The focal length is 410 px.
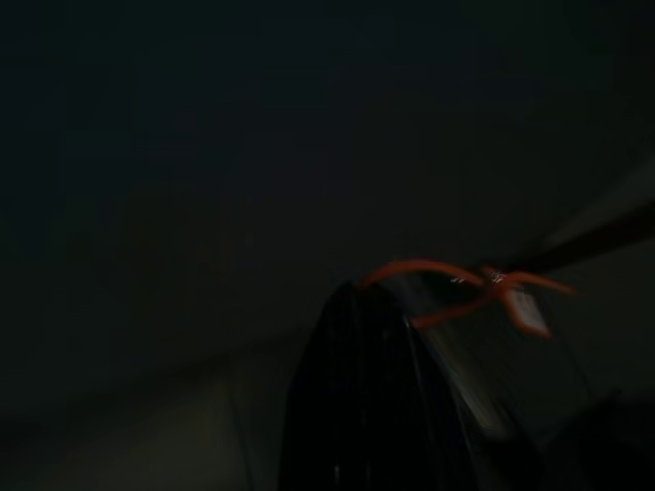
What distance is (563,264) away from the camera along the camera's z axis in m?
0.814

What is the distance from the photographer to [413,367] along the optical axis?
75 mm
